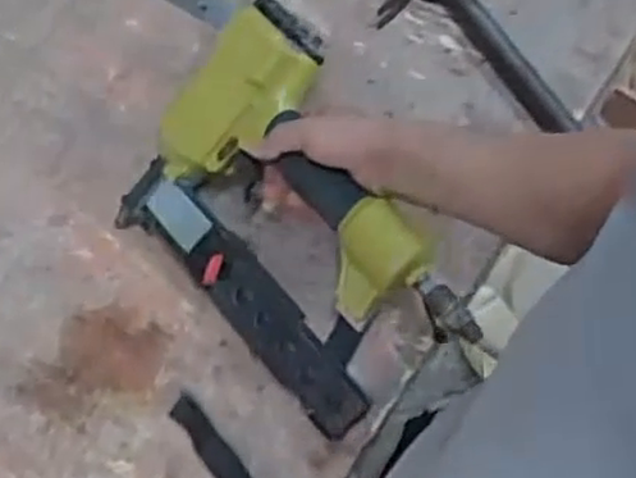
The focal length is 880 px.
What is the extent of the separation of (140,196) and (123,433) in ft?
0.670

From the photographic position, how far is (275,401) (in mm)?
749

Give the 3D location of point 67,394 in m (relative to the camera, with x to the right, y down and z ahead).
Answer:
(-0.213, 0.131, 0.742)

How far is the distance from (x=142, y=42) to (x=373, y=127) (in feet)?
1.000

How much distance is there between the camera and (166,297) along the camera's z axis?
76.6 centimetres

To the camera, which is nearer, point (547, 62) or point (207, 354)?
point (207, 354)

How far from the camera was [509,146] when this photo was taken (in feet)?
1.970

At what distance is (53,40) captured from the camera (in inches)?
33.37

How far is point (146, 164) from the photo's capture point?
0.793m

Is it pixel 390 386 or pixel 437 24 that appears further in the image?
pixel 437 24

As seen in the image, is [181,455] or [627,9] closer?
[181,455]

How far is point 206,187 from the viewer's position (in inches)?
30.98

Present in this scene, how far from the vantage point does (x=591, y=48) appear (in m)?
0.833

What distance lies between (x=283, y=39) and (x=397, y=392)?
1.006ft

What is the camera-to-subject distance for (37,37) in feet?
2.777

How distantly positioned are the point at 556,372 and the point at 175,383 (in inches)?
19.23

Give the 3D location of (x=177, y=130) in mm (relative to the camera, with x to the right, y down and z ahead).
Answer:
(-117, -90, 725)

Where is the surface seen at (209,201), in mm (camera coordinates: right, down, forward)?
(-99, -34, 796)

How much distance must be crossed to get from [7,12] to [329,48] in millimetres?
321

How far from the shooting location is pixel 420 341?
2.473 feet

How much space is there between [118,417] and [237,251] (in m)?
0.170
